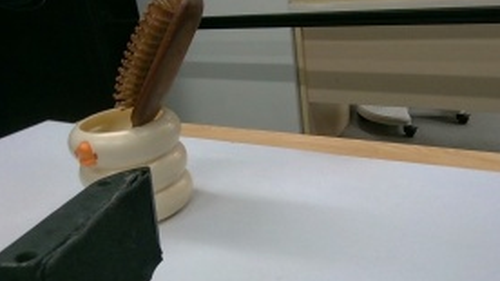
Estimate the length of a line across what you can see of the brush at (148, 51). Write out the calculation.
Real span ≈ 4.5 cm
Edge pixels: (129, 43), (179, 65)
Span in the image = √((179 - 129)² + (65 - 43)²) = 55 px
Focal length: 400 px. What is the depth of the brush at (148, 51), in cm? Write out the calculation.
Depth = focal length · real span / span in the image = 400 · 4.5 / 55 = 32.7 cm
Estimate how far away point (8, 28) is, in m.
1.374
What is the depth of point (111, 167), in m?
0.349
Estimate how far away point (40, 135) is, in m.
0.650
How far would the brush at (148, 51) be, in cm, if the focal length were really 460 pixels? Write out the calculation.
Depth = focal length · real span / span in the image = 460 · 4.5 / 55 = 37.6 cm
